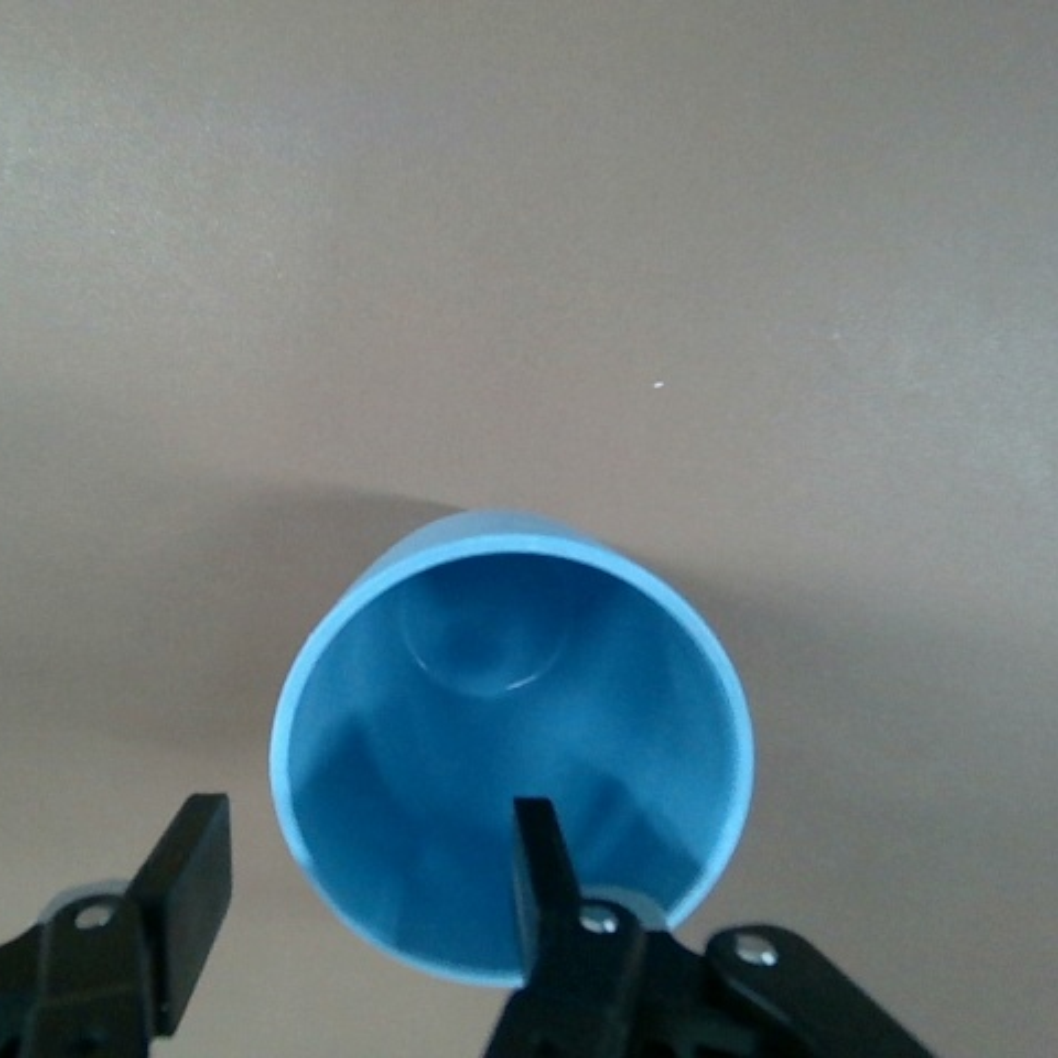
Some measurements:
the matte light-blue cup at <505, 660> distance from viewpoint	0.24 m
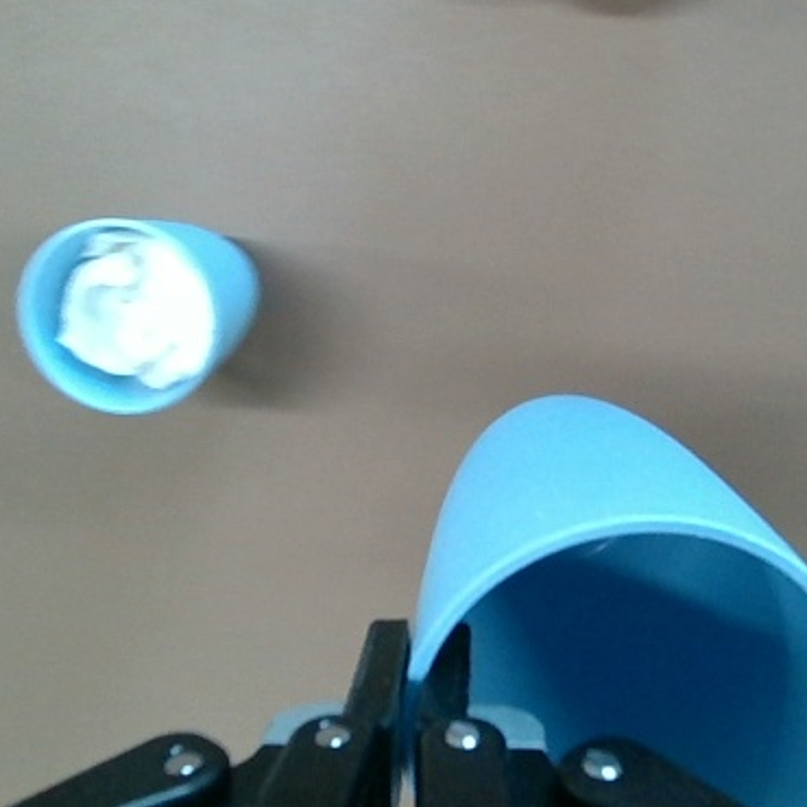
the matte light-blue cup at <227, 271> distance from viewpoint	0.37 m
